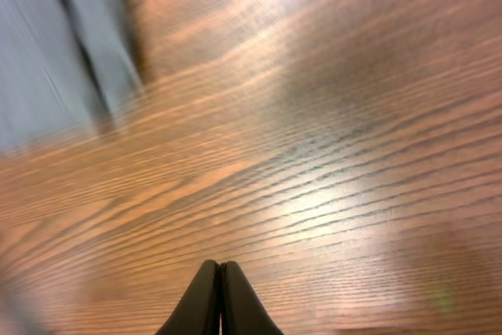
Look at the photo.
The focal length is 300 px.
Input: How far laterally do the gripper fingers have to travel to be aligned with the grey fabric @ column 12, row 91?
Output: 17.0 centimetres to the left
Input: vertical gripper-frame offset to the grey fabric @ column 12, row 91?
Output: 2.5 centimetres up
Input: In the direction the gripper is pointing, how far off is the grey fabric @ column 12, row 91?
Output: 17.4 centimetres
